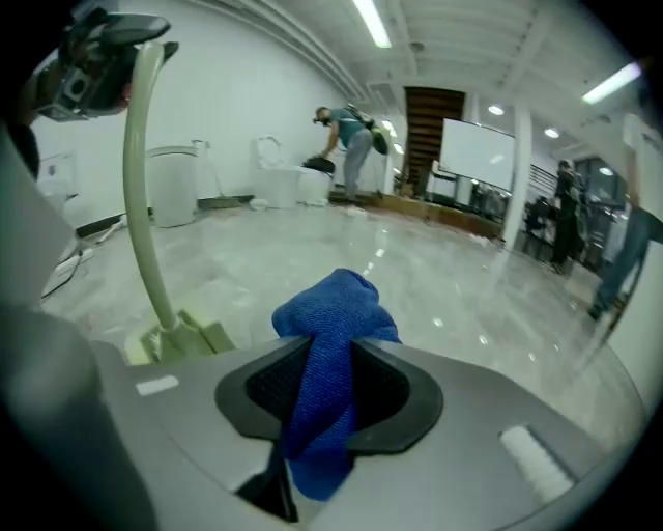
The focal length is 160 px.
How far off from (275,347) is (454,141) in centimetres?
299.9

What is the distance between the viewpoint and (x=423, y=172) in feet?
11.87

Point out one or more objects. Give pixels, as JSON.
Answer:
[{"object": "bunched blue cloth", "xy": [332, 306]}]

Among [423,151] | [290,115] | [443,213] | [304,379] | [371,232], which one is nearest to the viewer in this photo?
[304,379]

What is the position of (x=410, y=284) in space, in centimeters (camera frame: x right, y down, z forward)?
(23.6, 7.8, 44.0)

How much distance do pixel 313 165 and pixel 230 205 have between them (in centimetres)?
118.4

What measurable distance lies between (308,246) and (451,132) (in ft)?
9.14

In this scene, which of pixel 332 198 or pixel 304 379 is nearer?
pixel 304 379

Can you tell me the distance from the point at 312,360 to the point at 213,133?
2167 millimetres

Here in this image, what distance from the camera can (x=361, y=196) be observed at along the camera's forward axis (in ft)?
9.15

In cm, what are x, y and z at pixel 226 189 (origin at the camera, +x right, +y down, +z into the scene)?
(-124.9, -81.9, 154.8)

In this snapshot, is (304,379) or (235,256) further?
(235,256)

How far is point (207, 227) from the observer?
746mm

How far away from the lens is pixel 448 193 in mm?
2772

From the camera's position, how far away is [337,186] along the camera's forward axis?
351.0cm

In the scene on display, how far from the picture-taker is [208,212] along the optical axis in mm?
1139

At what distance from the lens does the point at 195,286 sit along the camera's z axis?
1.017 feet

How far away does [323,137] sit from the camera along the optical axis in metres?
2.58
